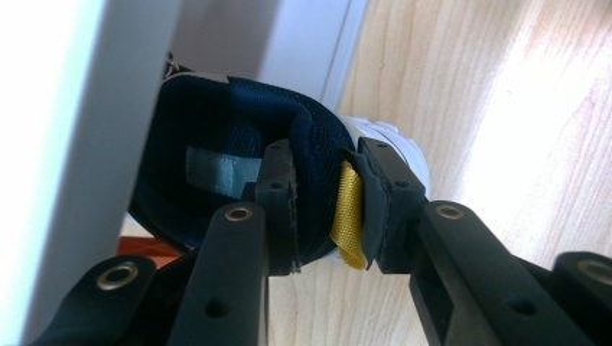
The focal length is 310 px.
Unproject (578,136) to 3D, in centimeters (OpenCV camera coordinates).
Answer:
(15.1, -2.1, 17.2)

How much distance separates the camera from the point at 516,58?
7.09 inches

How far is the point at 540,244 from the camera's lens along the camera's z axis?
0.175 metres

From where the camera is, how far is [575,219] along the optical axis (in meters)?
0.171

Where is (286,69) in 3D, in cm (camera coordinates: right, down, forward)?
(-1.3, -6.9, 20.8)

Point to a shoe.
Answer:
(238,166)

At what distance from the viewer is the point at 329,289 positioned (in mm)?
206

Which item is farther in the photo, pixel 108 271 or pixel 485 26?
pixel 485 26

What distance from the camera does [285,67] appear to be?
20.9 cm

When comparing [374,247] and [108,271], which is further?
[374,247]

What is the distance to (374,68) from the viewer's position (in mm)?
201

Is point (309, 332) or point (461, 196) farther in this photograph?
point (309, 332)

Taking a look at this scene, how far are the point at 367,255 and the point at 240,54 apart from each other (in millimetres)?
175

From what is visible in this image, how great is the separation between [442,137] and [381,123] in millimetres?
37

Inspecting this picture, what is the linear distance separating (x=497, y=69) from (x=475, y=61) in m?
0.013

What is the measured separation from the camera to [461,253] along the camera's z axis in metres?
0.063

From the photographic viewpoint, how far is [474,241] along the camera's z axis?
0.067m

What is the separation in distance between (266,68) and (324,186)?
13.7 centimetres
